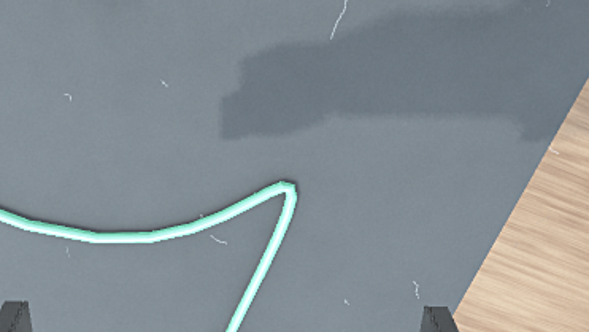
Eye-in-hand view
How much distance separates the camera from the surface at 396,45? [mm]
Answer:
227
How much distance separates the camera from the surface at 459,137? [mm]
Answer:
245
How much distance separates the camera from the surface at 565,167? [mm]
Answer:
256
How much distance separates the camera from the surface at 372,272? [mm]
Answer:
270
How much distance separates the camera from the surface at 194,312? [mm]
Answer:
272
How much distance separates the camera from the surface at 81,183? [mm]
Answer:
240
